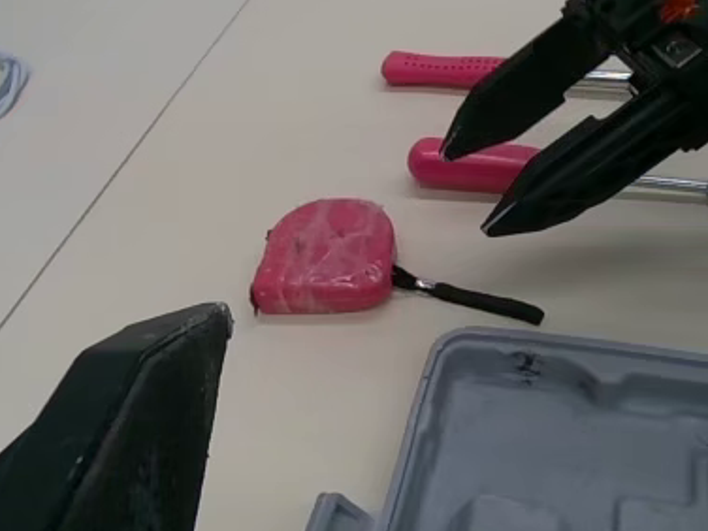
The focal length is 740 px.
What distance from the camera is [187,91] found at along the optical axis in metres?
0.469

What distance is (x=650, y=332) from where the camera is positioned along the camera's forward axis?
0.279 metres

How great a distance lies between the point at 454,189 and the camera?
0.359 metres

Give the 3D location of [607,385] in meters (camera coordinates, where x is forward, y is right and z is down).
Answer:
(0.246, 0.087, 0.041)

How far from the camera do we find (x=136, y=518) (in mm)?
71

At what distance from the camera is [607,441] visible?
24.5 cm

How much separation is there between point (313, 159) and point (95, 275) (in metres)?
0.124

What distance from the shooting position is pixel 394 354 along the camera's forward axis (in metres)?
0.295

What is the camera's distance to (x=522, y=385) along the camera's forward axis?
0.267 meters

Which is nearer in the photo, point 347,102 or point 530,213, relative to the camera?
point 530,213

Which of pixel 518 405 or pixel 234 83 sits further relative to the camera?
pixel 234 83

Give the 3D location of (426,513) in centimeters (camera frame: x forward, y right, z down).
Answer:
(23.7, 2.4, 8.0)

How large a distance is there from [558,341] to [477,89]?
11.1cm

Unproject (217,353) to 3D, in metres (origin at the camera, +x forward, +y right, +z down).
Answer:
(0.100, -0.018, 0.012)

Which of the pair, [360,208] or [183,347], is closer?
[183,347]

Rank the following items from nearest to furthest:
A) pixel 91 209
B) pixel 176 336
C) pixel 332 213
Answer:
1. pixel 176 336
2. pixel 332 213
3. pixel 91 209

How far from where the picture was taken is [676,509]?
221 mm

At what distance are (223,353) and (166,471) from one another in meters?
0.026

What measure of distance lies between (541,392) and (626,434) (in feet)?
0.108

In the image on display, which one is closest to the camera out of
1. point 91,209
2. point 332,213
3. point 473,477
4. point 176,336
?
point 176,336

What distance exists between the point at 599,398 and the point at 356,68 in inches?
10.98

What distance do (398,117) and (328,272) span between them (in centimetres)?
13.8

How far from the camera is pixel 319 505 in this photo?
0.707ft
